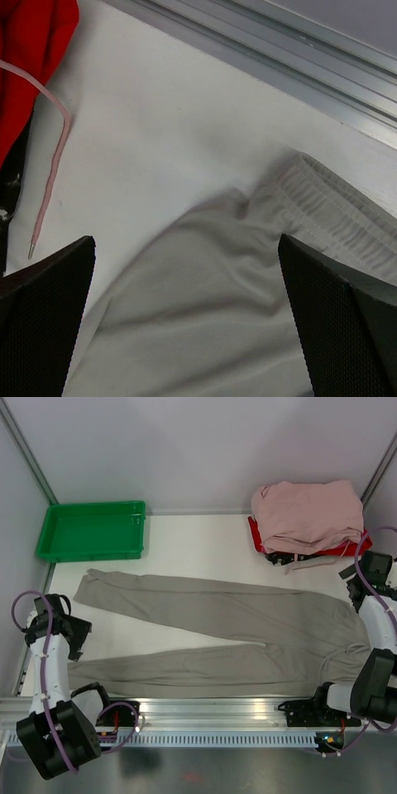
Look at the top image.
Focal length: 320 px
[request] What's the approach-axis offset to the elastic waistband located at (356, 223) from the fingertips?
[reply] 4.7 cm
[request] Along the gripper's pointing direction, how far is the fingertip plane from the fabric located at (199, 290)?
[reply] 3.5 cm
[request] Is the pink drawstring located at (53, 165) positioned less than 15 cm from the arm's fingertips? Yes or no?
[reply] no
